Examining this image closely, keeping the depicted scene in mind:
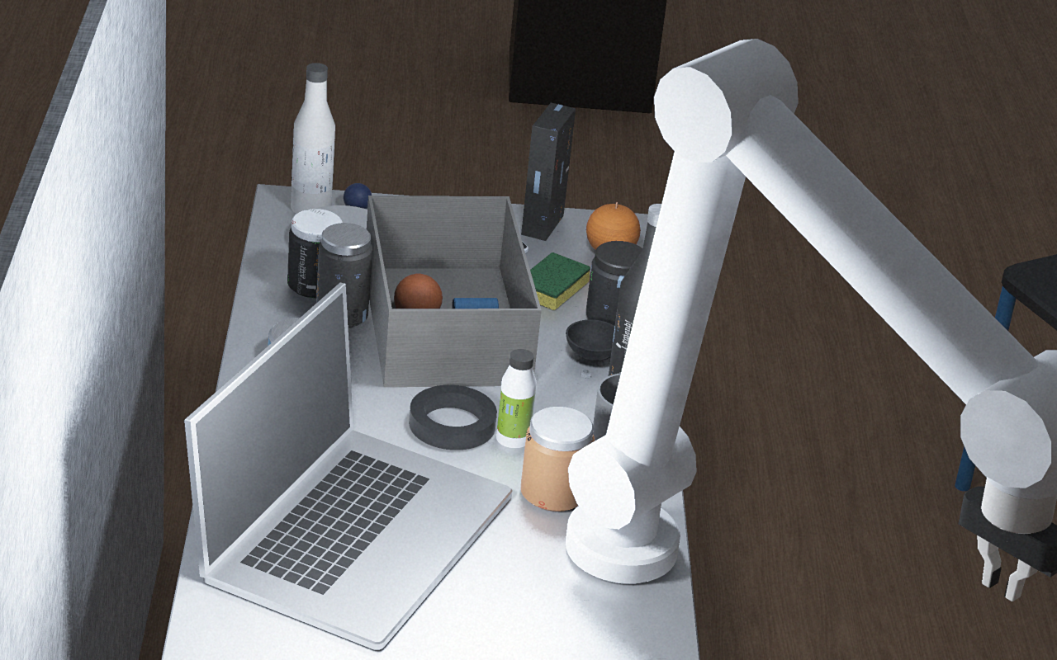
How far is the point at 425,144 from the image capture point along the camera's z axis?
16.609 ft

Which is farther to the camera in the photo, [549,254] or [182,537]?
[182,537]

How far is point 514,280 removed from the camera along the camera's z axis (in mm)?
3133

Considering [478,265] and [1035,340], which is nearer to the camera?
[478,265]

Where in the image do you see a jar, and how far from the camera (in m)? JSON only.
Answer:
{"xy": [346, 266], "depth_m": 3.035}

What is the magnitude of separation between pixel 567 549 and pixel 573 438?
5.28 inches

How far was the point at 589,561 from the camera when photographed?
8.790 ft

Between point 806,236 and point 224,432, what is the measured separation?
71.4 centimetres

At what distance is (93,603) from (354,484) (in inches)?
17.08

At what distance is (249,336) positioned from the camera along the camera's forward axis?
3058 millimetres

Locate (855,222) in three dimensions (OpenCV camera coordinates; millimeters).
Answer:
(328, -108, 2273)

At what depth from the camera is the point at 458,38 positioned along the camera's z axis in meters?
5.54

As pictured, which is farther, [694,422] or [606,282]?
[694,422]

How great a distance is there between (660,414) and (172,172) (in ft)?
8.18

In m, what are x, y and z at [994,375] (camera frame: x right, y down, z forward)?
(0.456, 0.045, 2.213)

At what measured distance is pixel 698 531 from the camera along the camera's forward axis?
155.61 inches

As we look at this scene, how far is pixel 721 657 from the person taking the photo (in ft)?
12.05

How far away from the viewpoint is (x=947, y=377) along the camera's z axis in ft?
7.37
